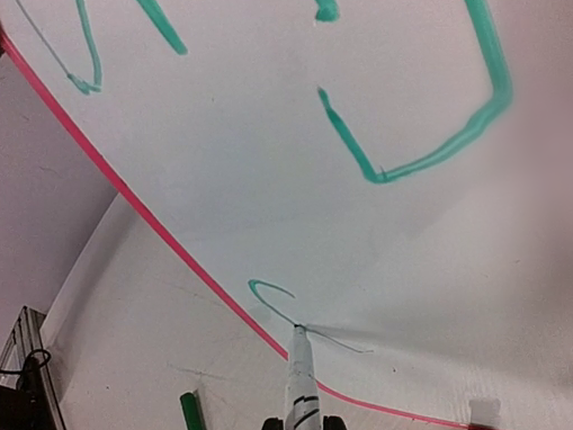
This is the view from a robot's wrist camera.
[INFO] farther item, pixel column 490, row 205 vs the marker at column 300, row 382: The marker at column 300, row 382
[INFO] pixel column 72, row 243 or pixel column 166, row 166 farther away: Pixel column 72, row 243
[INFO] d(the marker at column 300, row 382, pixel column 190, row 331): 24.4 centimetres
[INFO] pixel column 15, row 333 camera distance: 52.6 centimetres
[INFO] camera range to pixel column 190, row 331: 32.9 centimetres
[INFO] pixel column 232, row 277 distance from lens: 13.6 centimetres
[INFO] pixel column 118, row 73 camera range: 8.0 centimetres
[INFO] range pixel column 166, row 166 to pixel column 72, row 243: 54.6 centimetres
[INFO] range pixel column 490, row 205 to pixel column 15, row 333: 70.7 centimetres
